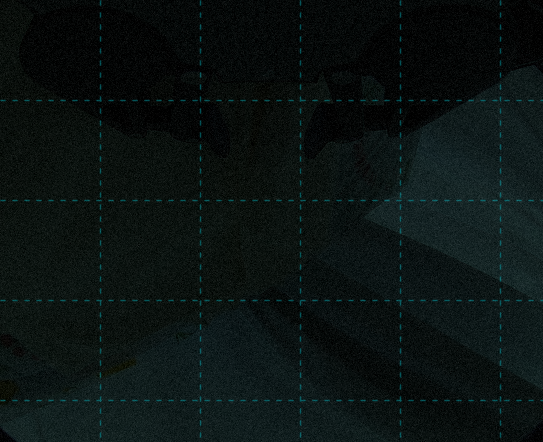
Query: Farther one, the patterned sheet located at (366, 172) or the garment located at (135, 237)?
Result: patterned sheet
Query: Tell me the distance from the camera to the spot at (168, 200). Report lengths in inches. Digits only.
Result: 6.5
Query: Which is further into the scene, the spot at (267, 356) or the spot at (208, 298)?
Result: spot at (267, 356)
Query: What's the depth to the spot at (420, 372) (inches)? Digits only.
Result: 8.7
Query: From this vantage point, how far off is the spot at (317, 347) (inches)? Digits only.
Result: 11.1
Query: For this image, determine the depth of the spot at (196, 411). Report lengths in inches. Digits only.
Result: 8.0
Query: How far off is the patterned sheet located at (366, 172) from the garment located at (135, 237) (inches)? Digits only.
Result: 14.5
